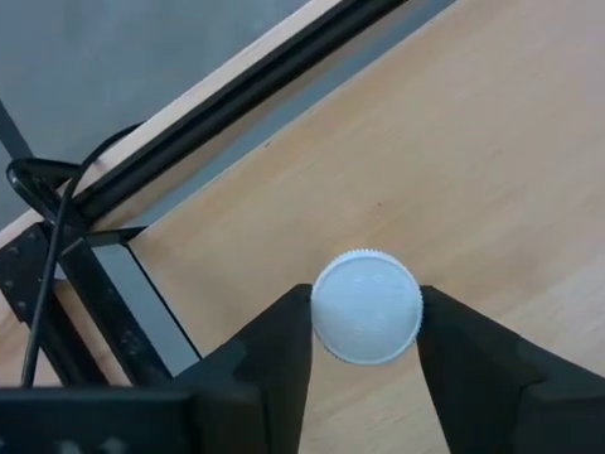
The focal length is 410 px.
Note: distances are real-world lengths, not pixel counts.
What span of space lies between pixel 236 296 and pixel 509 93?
13.1cm

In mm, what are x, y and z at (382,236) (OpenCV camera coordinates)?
(31, 4, 156)

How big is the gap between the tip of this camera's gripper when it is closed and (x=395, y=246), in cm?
5.2

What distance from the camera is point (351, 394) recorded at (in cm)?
16.2

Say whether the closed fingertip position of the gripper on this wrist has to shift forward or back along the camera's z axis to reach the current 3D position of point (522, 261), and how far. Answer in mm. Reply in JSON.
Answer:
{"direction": "forward", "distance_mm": 38}

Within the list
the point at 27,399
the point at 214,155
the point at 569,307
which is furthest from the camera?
the point at 214,155

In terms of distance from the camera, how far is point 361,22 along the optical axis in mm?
274

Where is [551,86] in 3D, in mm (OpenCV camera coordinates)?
(90, -51, 141)

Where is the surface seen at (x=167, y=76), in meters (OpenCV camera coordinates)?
(-0.368, -0.411, 1.138)

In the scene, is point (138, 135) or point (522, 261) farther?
point (138, 135)

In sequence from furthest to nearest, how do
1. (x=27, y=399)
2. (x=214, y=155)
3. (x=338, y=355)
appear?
(x=214, y=155) > (x=338, y=355) > (x=27, y=399)

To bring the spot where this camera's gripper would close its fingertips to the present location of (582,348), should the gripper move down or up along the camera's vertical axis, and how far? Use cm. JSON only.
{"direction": "down", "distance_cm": 2.5}

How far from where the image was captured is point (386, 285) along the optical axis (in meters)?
0.10

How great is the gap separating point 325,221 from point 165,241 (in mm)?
69

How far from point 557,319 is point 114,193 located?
0.989ft

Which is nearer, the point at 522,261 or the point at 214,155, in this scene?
the point at 522,261

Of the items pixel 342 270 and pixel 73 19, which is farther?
pixel 73 19

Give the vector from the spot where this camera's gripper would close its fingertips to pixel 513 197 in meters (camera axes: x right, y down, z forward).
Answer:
(0.061, -0.031, 0.037)

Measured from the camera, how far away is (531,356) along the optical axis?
6.4cm

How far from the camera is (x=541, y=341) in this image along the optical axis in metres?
0.15

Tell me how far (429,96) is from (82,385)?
0.32 metres

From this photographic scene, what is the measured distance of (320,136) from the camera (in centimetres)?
15.9

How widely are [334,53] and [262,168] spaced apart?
0.524ft

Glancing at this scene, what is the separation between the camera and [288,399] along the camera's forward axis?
0.07 metres

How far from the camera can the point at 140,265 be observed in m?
0.18

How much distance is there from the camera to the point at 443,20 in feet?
0.48

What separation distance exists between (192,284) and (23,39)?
141.2cm
